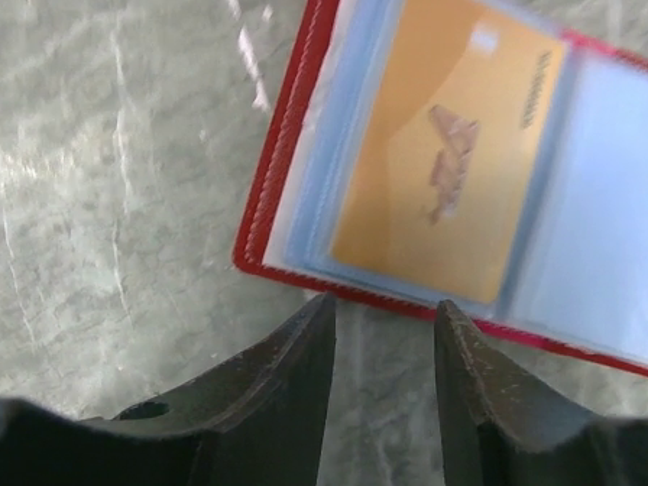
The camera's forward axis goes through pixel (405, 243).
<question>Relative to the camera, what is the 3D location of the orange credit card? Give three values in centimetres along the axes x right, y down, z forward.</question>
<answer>(1.1, -2.0, 16.7)</answer>
